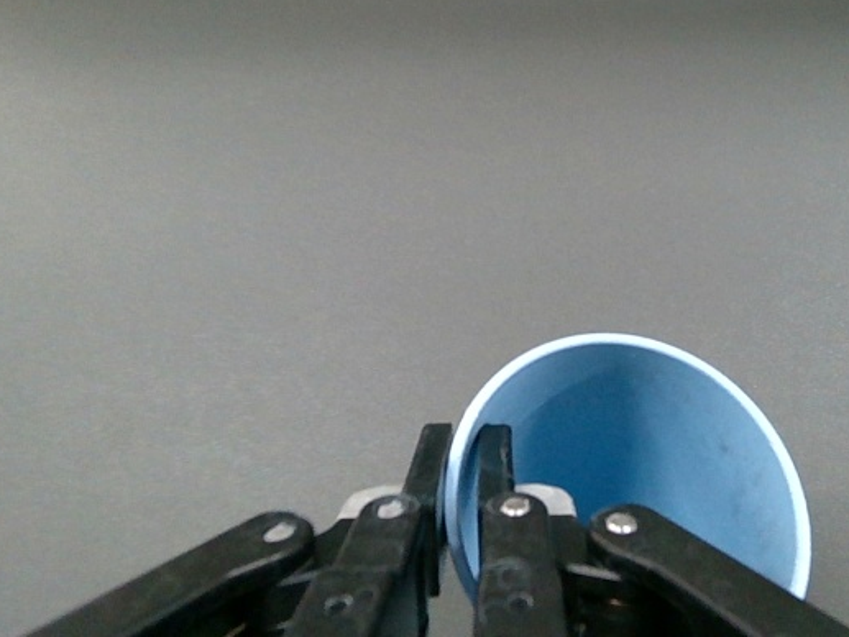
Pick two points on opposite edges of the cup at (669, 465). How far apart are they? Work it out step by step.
True size ≈ 8.0 cm
Edges: (447, 465), (793, 465)
Size in pixels = 793 - 447 = 346 px
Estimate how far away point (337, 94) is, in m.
0.355
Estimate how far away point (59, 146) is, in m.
0.346
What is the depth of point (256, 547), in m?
0.106
